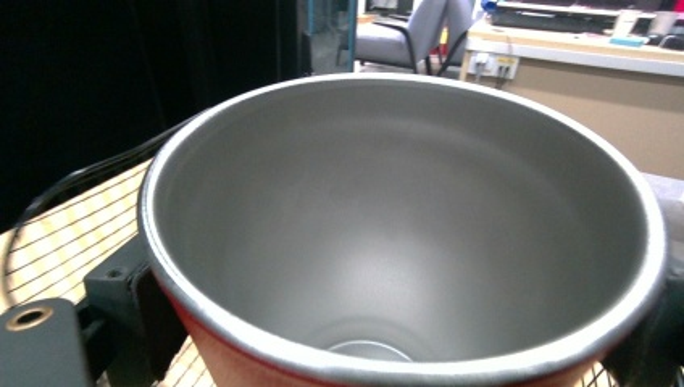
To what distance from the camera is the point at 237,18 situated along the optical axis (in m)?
1.283

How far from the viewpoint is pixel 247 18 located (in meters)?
1.272

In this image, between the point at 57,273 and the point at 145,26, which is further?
the point at 145,26

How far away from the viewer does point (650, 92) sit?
120.3 centimetres

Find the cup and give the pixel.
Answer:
[404, 224]

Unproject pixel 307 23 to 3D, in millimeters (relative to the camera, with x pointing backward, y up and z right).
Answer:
(-1362, 668, -129)

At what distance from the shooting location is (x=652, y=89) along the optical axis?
119.8 cm

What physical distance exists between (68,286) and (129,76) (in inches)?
41.66

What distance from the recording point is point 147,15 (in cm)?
118.6

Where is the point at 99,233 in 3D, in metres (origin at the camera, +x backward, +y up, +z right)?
(-0.427, -0.047, -0.296)

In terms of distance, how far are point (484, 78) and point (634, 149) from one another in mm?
615

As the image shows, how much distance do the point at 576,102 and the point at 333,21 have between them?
109.0 cm

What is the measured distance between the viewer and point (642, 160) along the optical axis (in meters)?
1.316

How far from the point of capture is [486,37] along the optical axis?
51.05 inches

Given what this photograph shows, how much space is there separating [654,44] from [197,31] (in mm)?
1621

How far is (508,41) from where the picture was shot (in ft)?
4.193

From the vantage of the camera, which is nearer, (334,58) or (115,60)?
(115,60)

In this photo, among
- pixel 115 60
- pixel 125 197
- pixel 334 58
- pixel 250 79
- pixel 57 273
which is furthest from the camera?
pixel 334 58
